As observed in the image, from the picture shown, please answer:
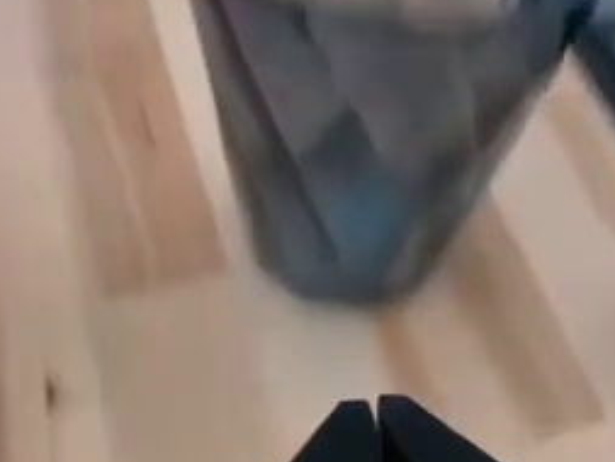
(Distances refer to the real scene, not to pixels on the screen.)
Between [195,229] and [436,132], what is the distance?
0.349 ft

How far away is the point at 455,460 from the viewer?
82 mm

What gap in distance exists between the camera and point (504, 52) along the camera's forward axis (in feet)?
0.480

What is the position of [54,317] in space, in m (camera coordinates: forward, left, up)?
(0.228, 0.074, -0.025)

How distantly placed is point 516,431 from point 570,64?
0.148 meters

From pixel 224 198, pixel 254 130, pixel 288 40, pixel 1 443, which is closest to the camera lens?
pixel 288 40

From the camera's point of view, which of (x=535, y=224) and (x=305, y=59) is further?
(x=535, y=224)

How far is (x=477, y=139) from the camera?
0.169 m

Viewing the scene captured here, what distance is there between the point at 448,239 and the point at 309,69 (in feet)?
0.277

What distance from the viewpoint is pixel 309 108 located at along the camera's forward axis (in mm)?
159

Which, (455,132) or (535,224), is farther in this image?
(535,224)

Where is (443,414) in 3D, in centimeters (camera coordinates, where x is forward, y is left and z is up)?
(21.6, -3.8, -5.1)

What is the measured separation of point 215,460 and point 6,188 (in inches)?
4.42

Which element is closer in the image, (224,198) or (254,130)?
(254,130)

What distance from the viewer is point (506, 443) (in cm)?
21.2

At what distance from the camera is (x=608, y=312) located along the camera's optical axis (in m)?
0.236

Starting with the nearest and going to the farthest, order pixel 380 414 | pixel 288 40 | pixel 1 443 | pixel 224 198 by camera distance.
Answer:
pixel 380 414 < pixel 288 40 < pixel 1 443 < pixel 224 198

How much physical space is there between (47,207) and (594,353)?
0.172 m

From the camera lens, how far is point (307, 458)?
0.272 feet

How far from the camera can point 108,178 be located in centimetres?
25.5

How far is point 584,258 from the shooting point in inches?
9.72

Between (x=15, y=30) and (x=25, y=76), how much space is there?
24 millimetres

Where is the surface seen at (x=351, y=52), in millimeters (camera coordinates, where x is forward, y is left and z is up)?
(143, -8, 31)
